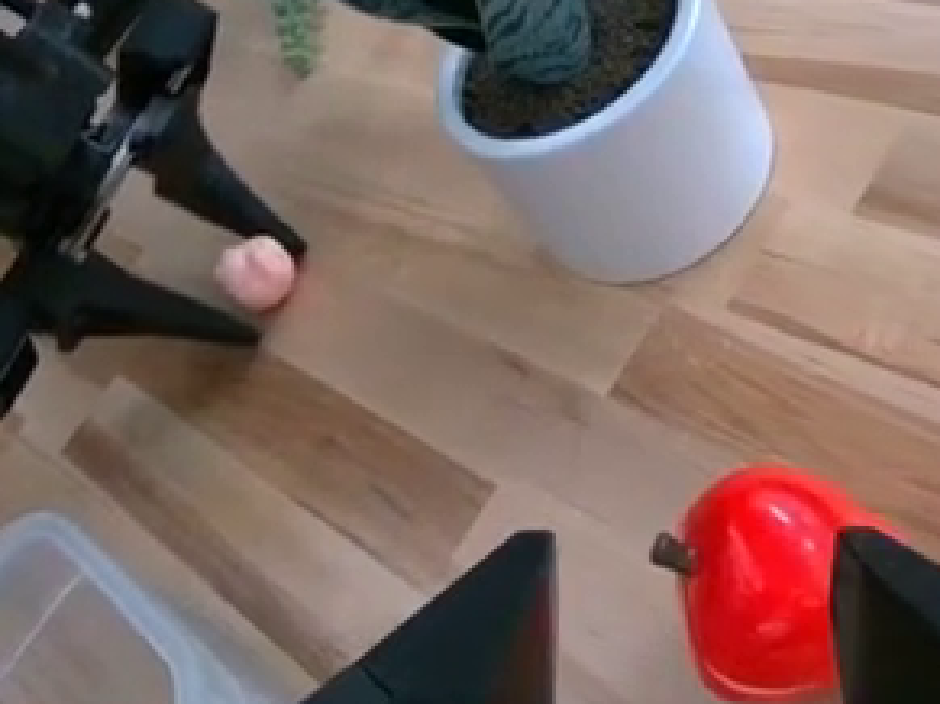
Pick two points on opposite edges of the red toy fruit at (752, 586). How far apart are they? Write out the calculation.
Physical size ≈ 5.7 cm
Opposite edges: (720, 693), (788, 471)
Size in pixels = √((788 - 720)² + (693 - 471)²) = 232 px
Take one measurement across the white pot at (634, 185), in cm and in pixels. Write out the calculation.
Physical size ≈ 8.7 cm
Opposite edges: (512, 204), (727, 33)
Size in pixels = √((727 - 512)² + (204 - 33)²) = 275 px
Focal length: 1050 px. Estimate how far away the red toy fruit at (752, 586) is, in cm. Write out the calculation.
Depth = focal length · physical size / size in pixels = 1050 · 5.7 / 232 = 25.8 cm
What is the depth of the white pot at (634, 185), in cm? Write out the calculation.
Depth = focal length · physical size / size in pixels = 1050 · 8.7 / 275 = 33.2 cm
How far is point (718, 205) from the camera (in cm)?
35.1
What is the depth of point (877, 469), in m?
0.302
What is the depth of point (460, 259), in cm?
42.1
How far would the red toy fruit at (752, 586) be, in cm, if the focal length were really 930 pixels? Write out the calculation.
Depth = focal length · physical size / size in pixels = 930 · 5.7 / 232 = 22.8 cm
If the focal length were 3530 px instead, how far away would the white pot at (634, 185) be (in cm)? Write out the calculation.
Depth = focal length · physical size / size in pixels = 3530 · 8.7 / 275 = 111.7 cm
